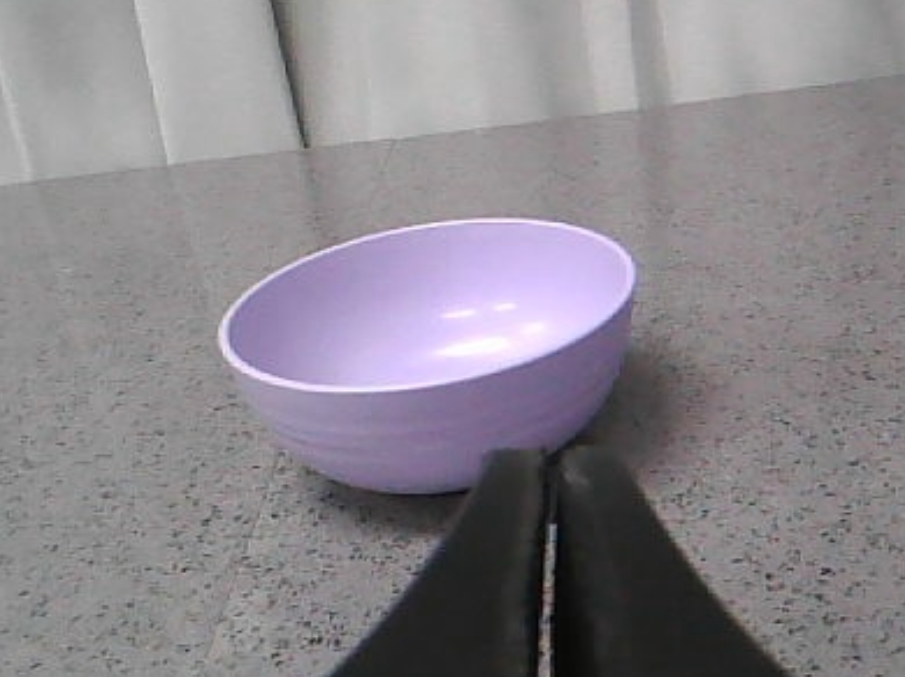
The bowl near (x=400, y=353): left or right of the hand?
Left!

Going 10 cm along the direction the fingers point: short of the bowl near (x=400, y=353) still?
yes

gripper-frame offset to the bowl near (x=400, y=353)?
Left 5.4 cm, down 11.6 cm, forward 27.9 cm

